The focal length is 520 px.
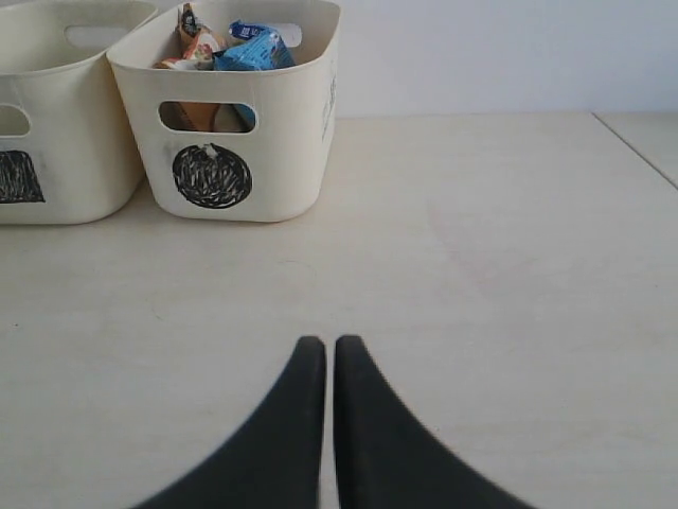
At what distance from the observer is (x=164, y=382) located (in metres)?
0.334

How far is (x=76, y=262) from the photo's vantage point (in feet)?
1.433

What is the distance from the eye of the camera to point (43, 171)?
0.438 metres

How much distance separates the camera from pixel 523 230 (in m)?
0.465

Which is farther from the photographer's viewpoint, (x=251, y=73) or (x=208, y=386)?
(x=251, y=73)

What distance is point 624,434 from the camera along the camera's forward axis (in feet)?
0.984

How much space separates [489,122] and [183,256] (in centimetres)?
42.0

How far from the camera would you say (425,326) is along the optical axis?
14.57 inches

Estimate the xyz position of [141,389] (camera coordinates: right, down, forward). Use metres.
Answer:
(-0.123, 0.099, 0.329)

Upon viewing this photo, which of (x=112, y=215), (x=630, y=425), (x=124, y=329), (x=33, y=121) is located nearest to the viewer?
(x=630, y=425)

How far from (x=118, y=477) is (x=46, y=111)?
0.907 feet

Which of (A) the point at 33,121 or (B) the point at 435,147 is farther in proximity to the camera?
(B) the point at 435,147

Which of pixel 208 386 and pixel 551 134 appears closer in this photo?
pixel 208 386

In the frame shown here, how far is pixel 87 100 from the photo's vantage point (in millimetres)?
418

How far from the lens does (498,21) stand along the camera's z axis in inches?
23.92

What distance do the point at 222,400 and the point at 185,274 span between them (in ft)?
0.433

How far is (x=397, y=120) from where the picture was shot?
670 millimetres

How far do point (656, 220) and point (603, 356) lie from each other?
196 mm

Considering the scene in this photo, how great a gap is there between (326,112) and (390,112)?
0.632ft

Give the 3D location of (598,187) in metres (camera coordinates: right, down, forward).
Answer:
(0.260, -0.044, 0.525)

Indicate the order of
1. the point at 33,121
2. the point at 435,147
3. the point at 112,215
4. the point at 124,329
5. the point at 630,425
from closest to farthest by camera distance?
the point at 630,425, the point at 124,329, the point at 33,121, the point at 112,215, the point at 435,147

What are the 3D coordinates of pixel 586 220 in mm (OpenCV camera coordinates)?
(226, -10, 478)

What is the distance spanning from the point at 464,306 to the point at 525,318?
4.3cm
